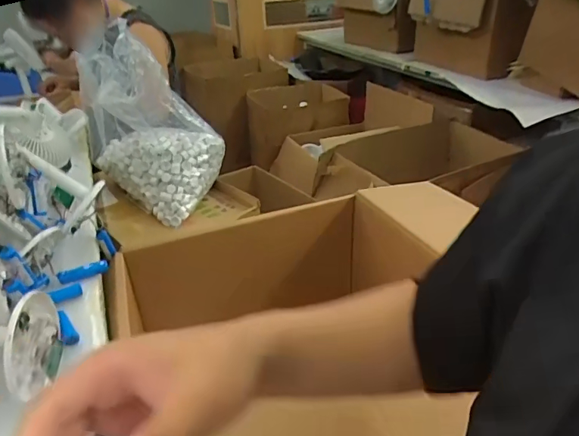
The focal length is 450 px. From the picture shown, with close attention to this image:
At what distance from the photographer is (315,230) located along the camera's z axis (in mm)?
947

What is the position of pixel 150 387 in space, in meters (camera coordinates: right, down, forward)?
(-0.071, 0.086, 0.227)

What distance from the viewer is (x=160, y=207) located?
3.270 feet

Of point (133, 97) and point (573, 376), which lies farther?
point (133, 97)

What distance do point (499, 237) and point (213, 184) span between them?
89.7cm

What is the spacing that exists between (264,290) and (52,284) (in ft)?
1.559

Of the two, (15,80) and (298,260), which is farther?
(15,80)

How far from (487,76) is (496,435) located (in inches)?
59.91

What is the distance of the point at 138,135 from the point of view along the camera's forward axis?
106.9 cm

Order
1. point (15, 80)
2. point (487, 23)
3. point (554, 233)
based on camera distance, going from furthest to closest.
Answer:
point (15, 80), point (487, 23), point (554, 233)

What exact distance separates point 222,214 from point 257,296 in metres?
0.205

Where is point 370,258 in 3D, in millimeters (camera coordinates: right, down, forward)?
(193, 96, 1062)

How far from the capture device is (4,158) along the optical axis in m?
0.557

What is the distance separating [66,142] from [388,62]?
5.843ft

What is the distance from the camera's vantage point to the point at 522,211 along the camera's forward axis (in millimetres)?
246

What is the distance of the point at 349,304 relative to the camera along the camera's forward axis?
1.178 feet

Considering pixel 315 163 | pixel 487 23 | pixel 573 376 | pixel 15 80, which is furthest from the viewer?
pixel 315 163

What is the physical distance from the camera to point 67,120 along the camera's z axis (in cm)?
105.6

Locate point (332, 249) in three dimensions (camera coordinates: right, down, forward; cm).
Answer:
(9.8, 7.2, 100.8)

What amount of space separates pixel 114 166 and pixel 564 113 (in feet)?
3.977

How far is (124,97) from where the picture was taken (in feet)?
3.221

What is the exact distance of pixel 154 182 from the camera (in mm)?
1008

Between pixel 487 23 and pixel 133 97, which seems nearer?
pixel 133 97
